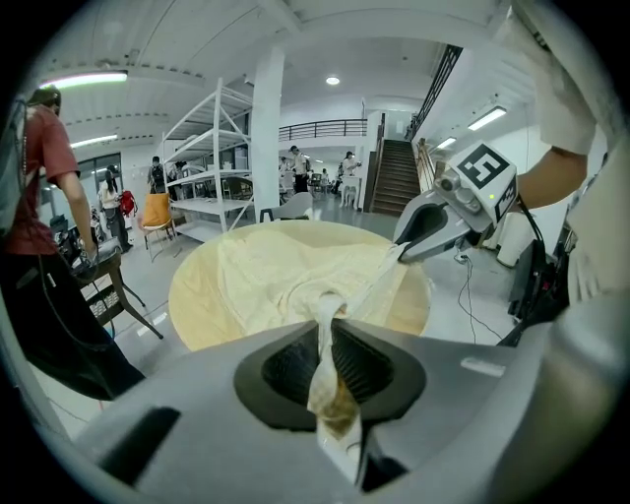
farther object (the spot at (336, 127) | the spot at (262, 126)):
the spot at (336, 127)
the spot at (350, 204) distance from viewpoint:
3.6 metres
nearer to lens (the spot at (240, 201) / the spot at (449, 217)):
the spot at (449, 217)
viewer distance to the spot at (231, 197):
2.2 metres
